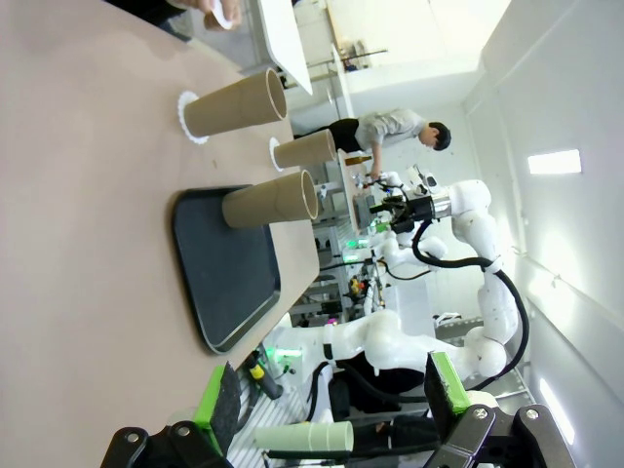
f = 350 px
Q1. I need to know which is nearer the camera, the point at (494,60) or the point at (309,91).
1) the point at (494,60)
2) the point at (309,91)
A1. 2

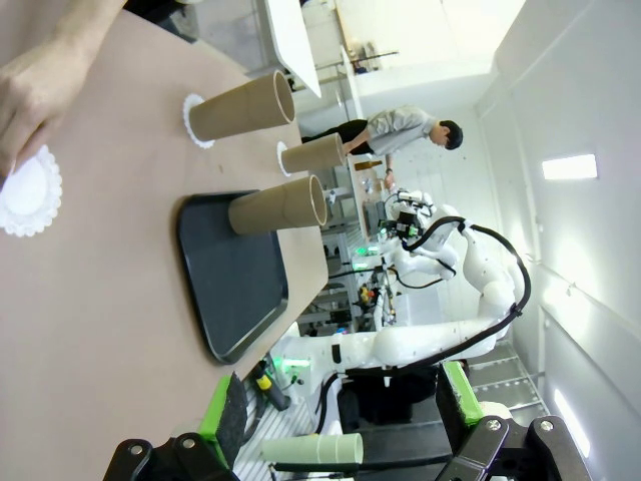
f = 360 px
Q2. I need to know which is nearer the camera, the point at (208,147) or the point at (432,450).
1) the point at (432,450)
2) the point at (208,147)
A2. 2

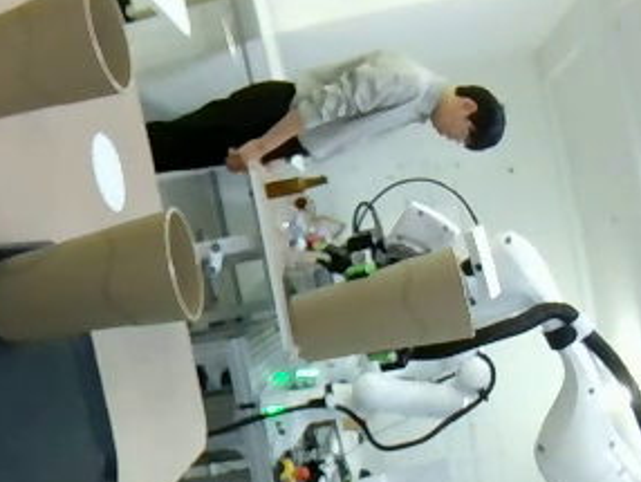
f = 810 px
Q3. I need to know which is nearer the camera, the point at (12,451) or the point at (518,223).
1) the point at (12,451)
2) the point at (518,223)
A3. 1

